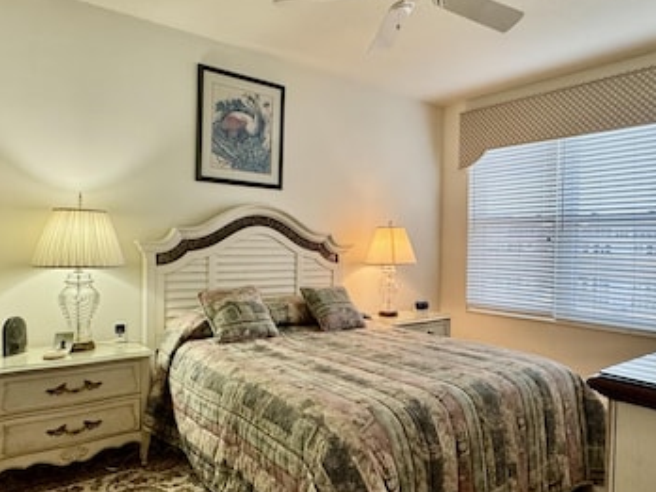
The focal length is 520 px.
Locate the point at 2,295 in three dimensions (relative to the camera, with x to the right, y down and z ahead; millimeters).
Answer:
(-1718, 265, 2873)

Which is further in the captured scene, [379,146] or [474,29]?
[379,146]

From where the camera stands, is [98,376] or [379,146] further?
[379,146]

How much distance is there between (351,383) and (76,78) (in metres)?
2.36

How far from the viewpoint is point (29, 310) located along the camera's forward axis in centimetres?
294

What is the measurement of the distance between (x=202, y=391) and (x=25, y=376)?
2.67 ft

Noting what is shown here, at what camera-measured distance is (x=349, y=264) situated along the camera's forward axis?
426 cm

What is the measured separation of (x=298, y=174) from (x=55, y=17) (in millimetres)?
1763

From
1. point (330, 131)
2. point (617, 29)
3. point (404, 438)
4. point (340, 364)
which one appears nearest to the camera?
point (404, 438)

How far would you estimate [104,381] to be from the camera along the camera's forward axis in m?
2.71

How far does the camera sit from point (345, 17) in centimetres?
305

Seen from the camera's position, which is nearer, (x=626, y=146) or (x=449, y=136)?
(x=626, y=146)

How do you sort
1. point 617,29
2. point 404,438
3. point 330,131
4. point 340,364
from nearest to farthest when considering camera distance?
point 404,438
point 340,364
point 617,29
point 330,131

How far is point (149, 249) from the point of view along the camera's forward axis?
3.21 meters

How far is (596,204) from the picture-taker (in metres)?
3.72

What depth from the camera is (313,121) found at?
404cm

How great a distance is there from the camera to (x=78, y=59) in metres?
3.07

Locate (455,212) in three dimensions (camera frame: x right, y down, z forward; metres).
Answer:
(1.21, -0.31, 4.78)

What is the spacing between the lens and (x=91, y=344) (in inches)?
112

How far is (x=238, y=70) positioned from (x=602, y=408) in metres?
3.04

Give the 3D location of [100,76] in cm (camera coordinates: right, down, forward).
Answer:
(-131, -99, 315)

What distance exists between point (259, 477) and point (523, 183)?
326cm

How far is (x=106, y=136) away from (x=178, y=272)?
35.6 inches
